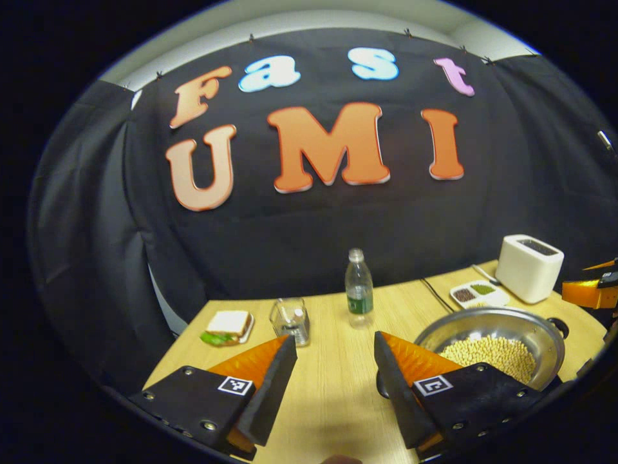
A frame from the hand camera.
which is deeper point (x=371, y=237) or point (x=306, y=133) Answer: Point (x=371, y=237)
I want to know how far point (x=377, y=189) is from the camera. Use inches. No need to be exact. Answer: 22 inches
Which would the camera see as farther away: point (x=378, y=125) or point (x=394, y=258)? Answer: Point (x=394, y=258)
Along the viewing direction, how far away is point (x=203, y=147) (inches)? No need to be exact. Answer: 22 inches
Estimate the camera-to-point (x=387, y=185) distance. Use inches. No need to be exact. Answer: 22 inches
